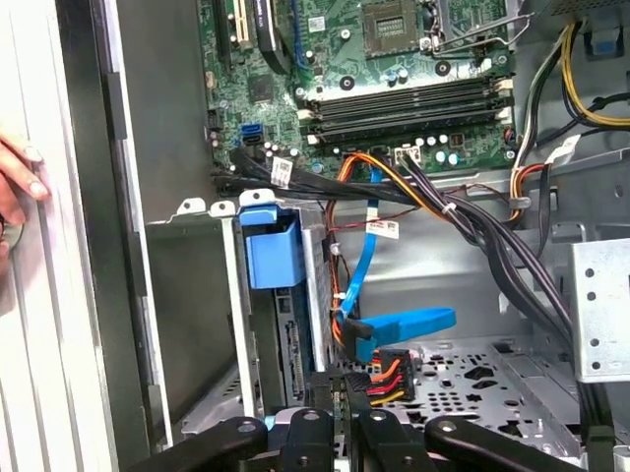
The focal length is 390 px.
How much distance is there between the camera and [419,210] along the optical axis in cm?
33.1

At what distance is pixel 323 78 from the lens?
1.046ft

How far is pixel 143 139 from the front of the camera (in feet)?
0.689

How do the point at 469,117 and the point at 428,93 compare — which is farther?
the point at 428,93

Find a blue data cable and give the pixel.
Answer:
[402, 324]

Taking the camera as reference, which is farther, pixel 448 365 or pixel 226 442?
pixel 448 365

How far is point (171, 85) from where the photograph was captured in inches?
10.33

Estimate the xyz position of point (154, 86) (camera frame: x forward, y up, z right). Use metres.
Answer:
(0.233, 0.093, -0.095)

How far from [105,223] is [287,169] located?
0.115 m

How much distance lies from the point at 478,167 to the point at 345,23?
158 millimetres

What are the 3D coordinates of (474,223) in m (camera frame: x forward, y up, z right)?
(0.253, 0.011, 0.105)

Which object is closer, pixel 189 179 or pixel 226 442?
pixel 226 442

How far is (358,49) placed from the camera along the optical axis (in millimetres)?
313

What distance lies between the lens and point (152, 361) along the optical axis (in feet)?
0.628

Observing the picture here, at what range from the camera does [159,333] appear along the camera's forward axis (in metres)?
0.218

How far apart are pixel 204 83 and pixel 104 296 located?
21.7 cm

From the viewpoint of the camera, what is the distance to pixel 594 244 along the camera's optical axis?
0.162 metres

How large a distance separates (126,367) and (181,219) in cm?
7.7
